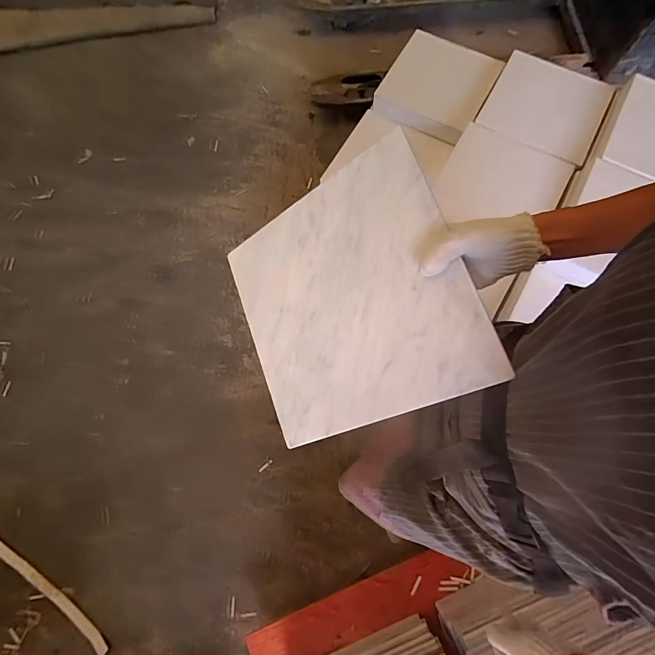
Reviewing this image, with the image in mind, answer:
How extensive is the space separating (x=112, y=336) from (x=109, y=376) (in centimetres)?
15.4

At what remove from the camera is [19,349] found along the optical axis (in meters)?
1.415

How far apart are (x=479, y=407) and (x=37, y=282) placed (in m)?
1.747

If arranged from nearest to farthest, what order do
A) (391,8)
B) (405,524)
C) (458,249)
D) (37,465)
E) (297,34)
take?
1. (458,249)
2. (405,524)
3. (37,465)
4. (391,8)
5. (297,34)

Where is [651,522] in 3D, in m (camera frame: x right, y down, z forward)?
(0.162, 0.097, 0.183)

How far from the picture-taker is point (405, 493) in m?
0.584

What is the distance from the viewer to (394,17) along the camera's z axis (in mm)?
1570

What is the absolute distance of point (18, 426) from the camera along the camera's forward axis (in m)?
1.339

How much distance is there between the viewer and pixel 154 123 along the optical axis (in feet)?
5.164

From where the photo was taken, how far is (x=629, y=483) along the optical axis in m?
0.196

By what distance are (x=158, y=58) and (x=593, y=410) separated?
2.195 meters

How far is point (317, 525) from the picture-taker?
1.235 metres

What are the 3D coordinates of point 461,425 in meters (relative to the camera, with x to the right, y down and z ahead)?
(0.161, 0.117, 0.440)

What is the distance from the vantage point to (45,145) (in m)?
1.721

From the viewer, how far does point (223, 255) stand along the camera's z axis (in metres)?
1.489

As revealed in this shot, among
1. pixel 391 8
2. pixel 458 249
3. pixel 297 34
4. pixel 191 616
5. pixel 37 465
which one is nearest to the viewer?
pixel 458 249

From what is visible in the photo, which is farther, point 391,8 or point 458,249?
point 391,8

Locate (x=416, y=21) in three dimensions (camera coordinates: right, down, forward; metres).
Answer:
(0.389, -1.335, 1.594)

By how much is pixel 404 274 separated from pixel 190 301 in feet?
3.978

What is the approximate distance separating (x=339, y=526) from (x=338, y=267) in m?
1.069

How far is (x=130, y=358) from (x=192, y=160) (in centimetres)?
89.1

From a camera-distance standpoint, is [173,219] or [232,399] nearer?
[232,399]

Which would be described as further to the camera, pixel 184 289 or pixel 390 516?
pixel 184 289
